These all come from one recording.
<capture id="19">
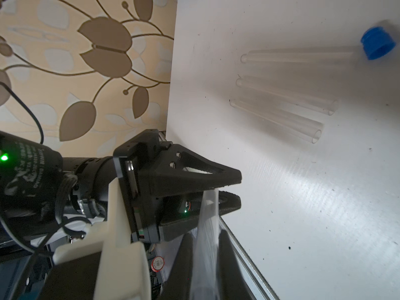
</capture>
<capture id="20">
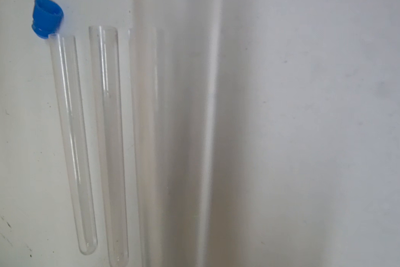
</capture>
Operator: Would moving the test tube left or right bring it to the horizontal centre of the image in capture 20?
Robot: right
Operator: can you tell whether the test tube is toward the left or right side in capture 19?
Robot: right
